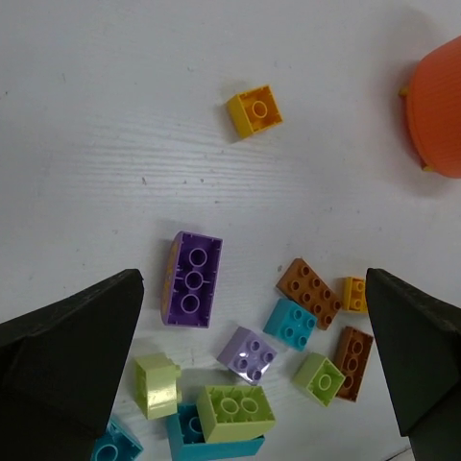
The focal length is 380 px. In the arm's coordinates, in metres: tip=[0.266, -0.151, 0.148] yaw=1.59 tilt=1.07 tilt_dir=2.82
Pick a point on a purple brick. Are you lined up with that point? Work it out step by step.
Purple brick: pixel (189, 285)
Where the gripper would land if it went straight down: (156, 274)
Gap right in the image: about 0.020 m
Gap up in the image: about -0.008 m
Image right, in the arm's axes = (cos(yaw), sin(yaw)) = (cos(1.59), sin(1.59)) = (-0.019, 1.000)
Image up, in the arm's axes = (-sin(yaw), cos(yaw)) = (-1.000, -0.019)
Move = gap right * image right + gap up * image up = 0.020 * (-0.019, 1.000) + (-0.008) * (-1.000, -0.019) = (0.008, 0.020) m
Target = tip + move = (0.266, -0.151) + (0.008, 0.020) = (0.274, -0.131) m
Length of the move = sqrt(0.008^2 + 0.020^2) = 0.022 m
Lined up (within 0.02 m)? 0.022 >= 0.02, so no
